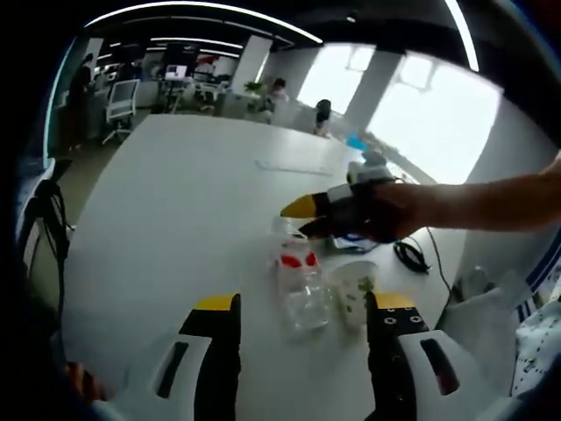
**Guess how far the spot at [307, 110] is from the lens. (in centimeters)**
Close to 163.4 cm.

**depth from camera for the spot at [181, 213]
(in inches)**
10.7 in or so.

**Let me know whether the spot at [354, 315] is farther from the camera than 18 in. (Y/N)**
N

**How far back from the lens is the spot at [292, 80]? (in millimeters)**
It's roughly 3979 mm from the lens.

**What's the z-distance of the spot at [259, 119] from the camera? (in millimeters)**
It's roughly 2264 mm from the lens.

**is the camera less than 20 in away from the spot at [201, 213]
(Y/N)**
Y

